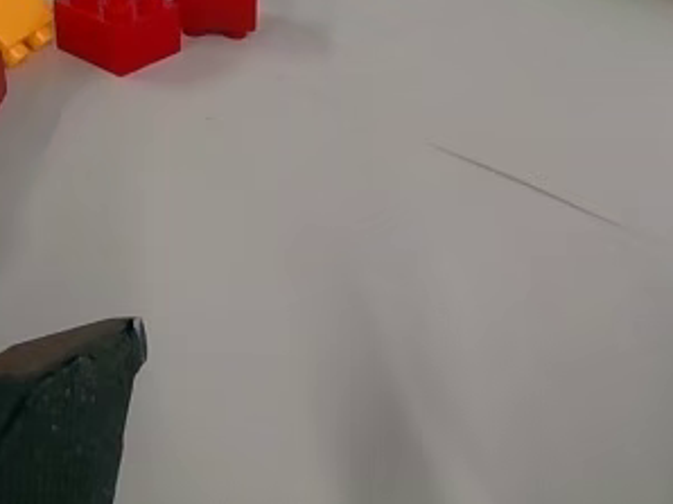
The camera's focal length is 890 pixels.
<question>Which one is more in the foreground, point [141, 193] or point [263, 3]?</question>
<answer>I'd say point [141, 193].</answer>
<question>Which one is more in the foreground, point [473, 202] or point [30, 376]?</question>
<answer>I'd say point [30, 376].</answer>
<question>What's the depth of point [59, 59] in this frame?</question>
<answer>Estimated at 313 mm.</answer>
